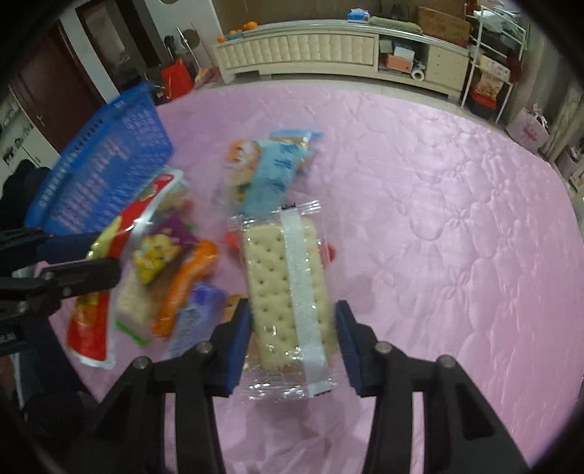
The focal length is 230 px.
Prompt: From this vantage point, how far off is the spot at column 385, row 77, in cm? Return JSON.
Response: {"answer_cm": 99.6}

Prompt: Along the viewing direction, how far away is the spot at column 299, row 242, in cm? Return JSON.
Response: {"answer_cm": 11.6}

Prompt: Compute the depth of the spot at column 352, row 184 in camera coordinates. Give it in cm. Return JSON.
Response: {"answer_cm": 19.9}

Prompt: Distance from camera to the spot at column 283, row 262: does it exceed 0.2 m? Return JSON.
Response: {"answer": false}

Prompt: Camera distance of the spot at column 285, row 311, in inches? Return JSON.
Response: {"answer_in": 4.0}

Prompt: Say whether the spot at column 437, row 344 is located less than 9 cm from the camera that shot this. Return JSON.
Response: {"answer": false}

